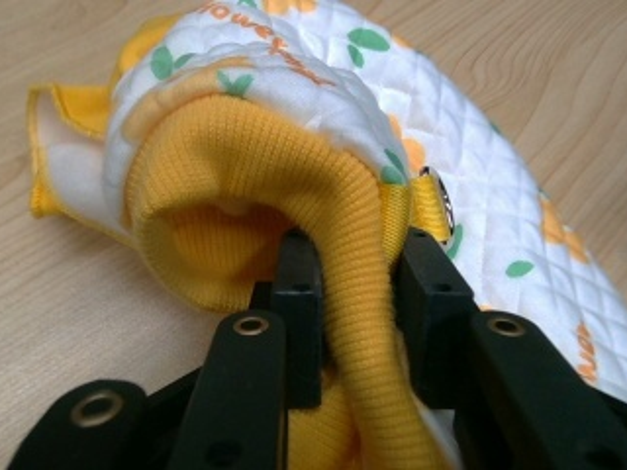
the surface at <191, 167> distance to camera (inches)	3.3
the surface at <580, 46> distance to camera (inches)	9.7
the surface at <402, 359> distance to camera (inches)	3.2
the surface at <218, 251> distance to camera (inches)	3.9
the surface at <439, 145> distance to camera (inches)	5.6
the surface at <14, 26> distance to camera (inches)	7.5
